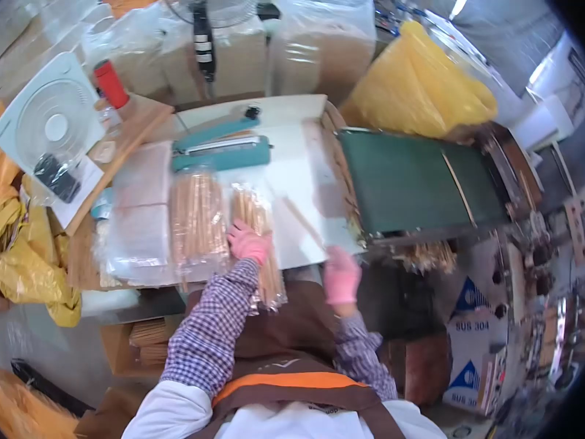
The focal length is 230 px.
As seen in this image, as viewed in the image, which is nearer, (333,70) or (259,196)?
(259,196)

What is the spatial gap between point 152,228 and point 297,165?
48.2cm

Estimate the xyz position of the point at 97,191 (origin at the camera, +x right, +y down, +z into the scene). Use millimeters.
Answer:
(-548, -78, 457)

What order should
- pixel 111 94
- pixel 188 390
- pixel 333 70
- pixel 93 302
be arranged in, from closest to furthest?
pixel 188 390, pixel 111 94, pixel 93 302, pixel 333 70

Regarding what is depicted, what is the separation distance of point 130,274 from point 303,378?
21.79 inches

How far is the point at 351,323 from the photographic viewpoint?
389 mm

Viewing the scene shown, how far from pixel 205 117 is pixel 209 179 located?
0.231 metres

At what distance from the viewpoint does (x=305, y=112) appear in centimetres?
72.6

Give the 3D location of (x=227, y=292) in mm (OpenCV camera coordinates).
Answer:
(-110, 125, 361)

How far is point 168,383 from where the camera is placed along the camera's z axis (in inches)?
7.35

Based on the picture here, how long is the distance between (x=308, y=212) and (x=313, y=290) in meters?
0.219

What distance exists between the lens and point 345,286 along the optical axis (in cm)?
41.6

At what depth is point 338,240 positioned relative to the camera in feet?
2.035

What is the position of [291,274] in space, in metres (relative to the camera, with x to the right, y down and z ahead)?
(-0.002, 0.152, 0.610)

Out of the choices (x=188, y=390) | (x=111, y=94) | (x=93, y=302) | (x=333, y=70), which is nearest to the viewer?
(x=188, y=390)

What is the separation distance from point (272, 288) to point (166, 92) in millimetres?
1098

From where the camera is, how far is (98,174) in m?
0.459

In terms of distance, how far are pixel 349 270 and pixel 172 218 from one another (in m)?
0.480

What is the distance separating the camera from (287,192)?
0.662m

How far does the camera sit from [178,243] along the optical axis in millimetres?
549

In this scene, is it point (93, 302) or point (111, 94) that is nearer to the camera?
point (111, 94)

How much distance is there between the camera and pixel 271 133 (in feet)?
2.483
